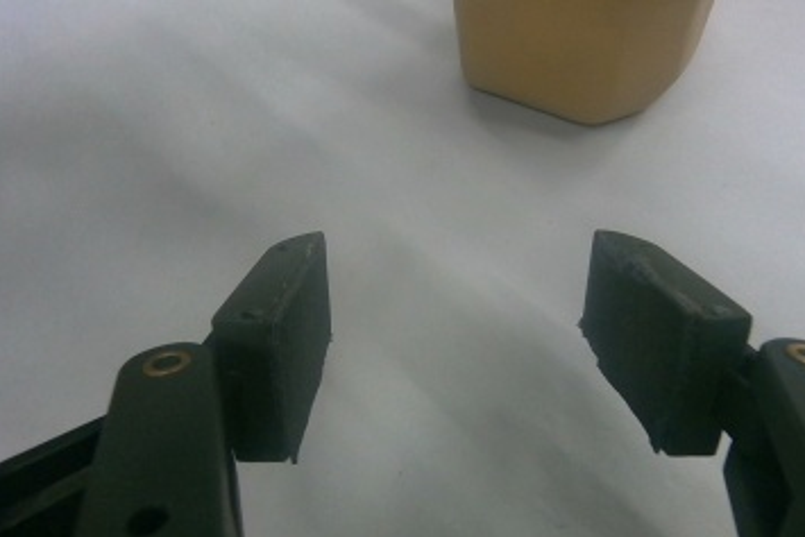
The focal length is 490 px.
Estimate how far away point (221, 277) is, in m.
0.14
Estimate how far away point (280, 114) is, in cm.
16.3
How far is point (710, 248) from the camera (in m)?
0.13
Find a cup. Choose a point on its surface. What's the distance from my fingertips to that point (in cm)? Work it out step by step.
Where the fingertips would meet: pixel (462, 300), depth ≈ 11.2 cm
Cup: pixel (586, 57), depth ≈ 12.4 cm
Forward = object depth − fingertip depth = 12.4 − 11.2 = 1.2 cm
Right of the fingertips ≈ 3.2 cm
Down from the fingertips ≈ -6.1 cm
Total distance = √(forward² + right² + down²) = √(1.2² + 3.2² + (-6.1)²) = 7.0 cm
